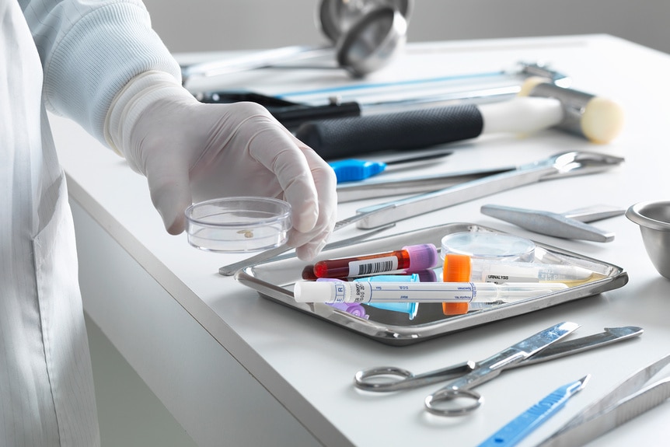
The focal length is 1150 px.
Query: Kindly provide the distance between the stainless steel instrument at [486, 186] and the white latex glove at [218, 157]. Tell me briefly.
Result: approx 22.6 cm
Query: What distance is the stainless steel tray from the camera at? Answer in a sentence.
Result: The stainless steel tray sits about 61.7 cm away.
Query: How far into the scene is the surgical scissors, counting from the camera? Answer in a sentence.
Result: Its depth is about 56.2 cm.
